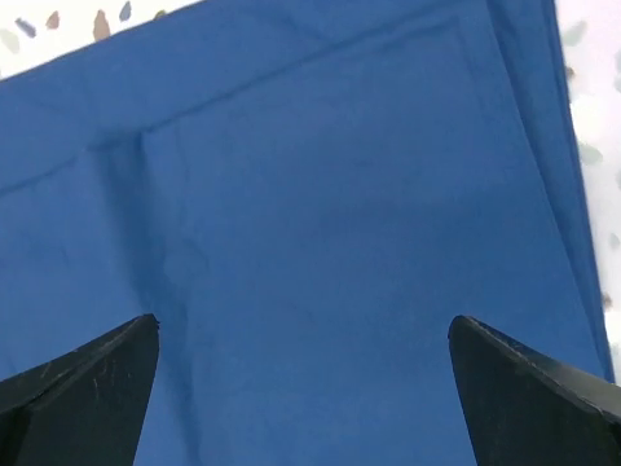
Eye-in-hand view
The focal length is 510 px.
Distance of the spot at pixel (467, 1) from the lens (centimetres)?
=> 26.8 cm, roughly.
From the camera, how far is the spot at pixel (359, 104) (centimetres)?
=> Approximately 28.7 cm.
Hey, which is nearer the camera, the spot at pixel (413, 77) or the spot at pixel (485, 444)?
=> The spot at pixel (485, 444) is closer to the camera.
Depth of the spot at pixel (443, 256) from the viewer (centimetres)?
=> About 28.6 cm from the camera.
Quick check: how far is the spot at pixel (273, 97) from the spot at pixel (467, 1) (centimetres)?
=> About 11.4 cm, straight-line.
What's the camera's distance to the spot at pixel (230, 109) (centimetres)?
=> 30.3 cm from the camera.
